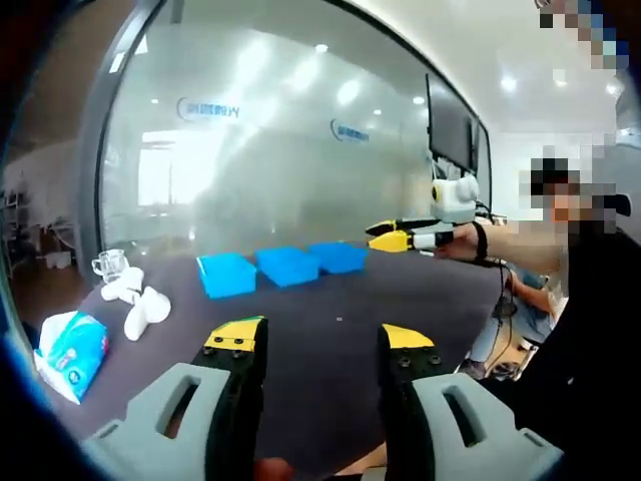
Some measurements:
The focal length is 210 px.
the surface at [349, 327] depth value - 34.0 cm
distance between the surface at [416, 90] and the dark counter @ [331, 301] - 151.4 cm
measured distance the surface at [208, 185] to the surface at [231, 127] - 22.0 cm
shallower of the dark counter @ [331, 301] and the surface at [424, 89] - the dark counter @ [331, 301]
